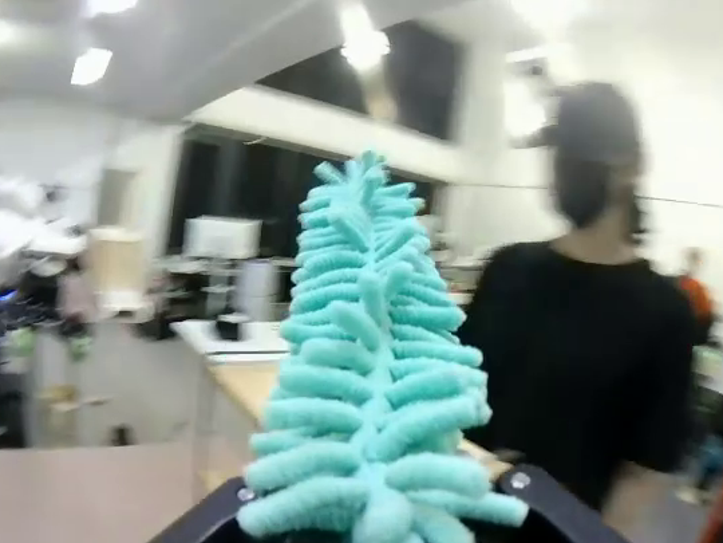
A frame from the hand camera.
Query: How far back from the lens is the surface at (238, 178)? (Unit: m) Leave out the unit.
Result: 6.47
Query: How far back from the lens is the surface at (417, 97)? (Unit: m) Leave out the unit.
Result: 6.64
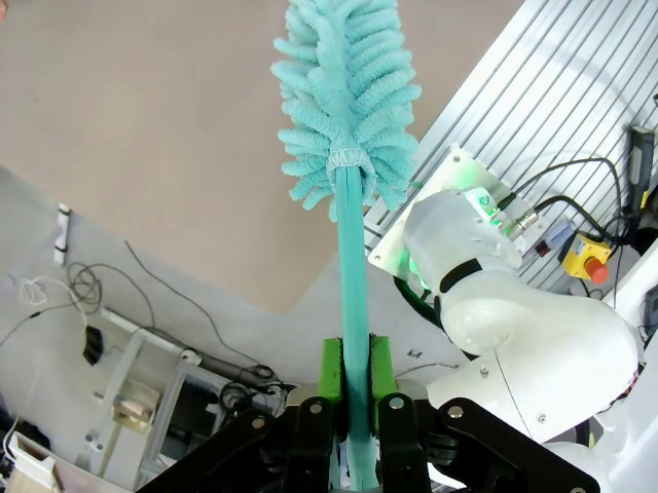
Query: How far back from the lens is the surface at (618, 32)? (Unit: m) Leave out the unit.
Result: 0.40
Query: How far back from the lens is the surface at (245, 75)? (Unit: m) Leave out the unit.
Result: 0.35
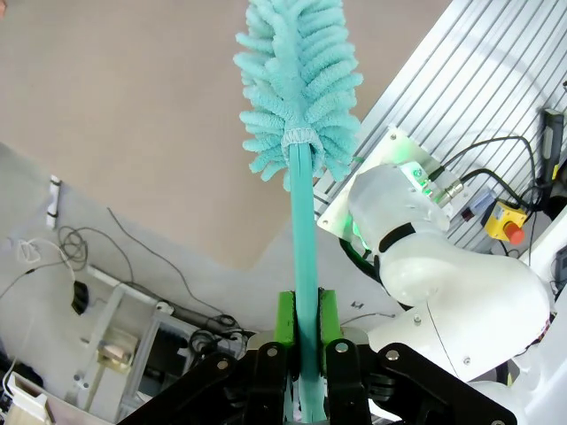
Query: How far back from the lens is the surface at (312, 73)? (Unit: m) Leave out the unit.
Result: 0.14
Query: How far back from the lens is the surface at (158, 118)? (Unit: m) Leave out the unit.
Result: 0.39
